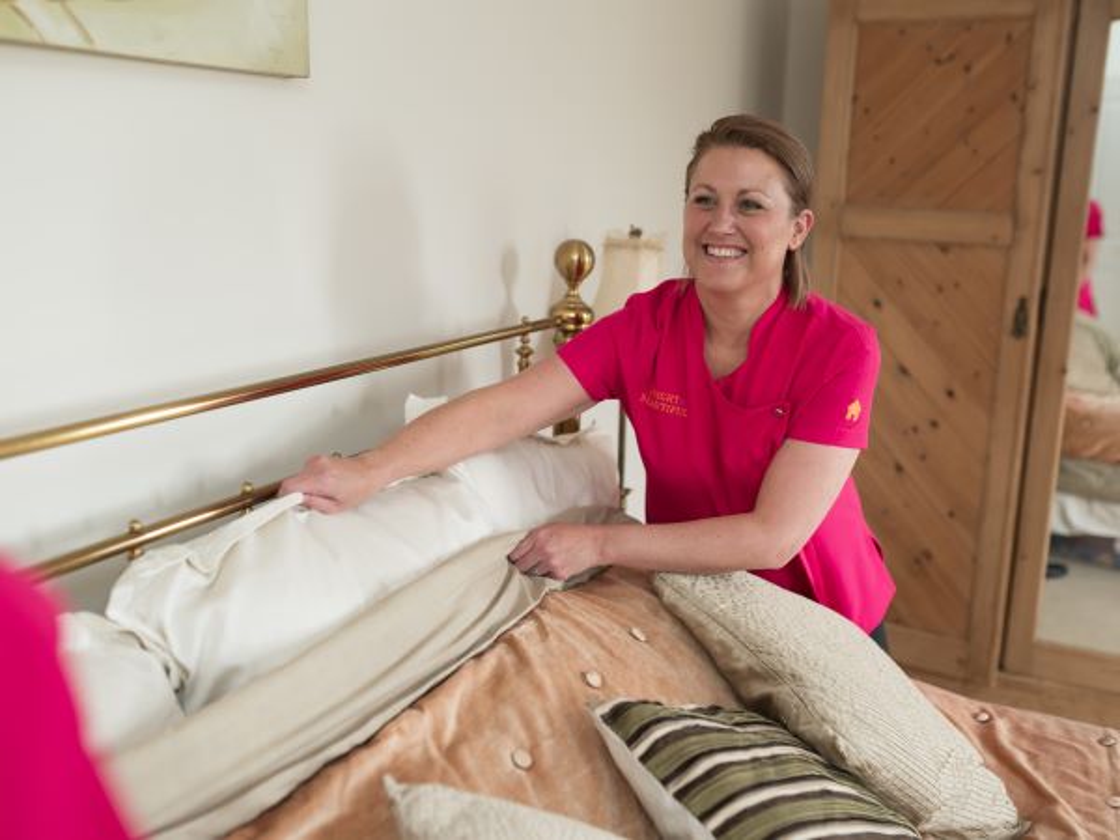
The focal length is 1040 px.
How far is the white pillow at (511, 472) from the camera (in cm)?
169.6
